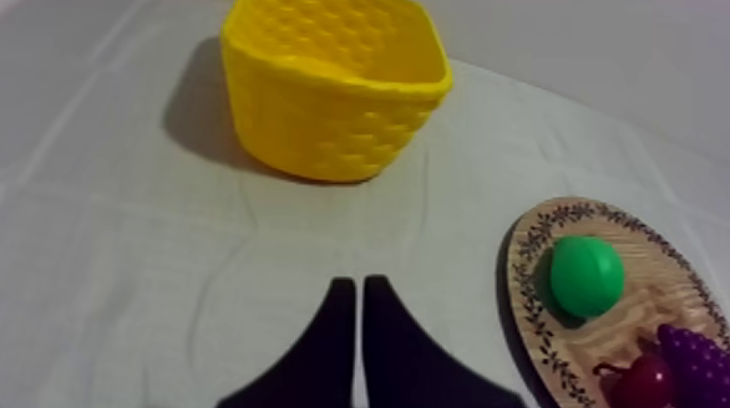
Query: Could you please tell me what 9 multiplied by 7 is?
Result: 9 multiplied by 7 is 63.
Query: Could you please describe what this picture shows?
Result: A dark two-fingered gripper is above a pale cloth-like surface with a yellow woven-look basket and a round wooden plate holding a green object, a red fruit and a purple bunch that looks like grapes.
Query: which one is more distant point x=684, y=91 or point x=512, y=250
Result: point x=684, y=91
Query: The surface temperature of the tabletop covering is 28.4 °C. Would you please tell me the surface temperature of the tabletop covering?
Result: The surface temperature of the tabletop covering is 28.4 °C.
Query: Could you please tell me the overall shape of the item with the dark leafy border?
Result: It is rounded, like a circle or an oval.
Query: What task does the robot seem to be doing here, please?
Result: It seems to be set up to move toy-like fruit between the plate and the basket, though nothing is being held yet.
